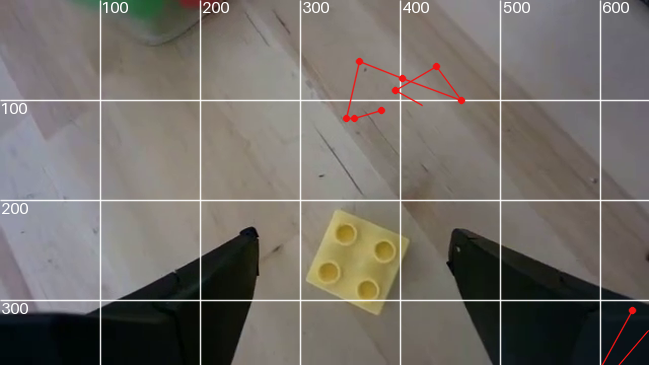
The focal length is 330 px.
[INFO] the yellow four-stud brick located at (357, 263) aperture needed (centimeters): 3
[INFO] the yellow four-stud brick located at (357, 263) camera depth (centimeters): 14
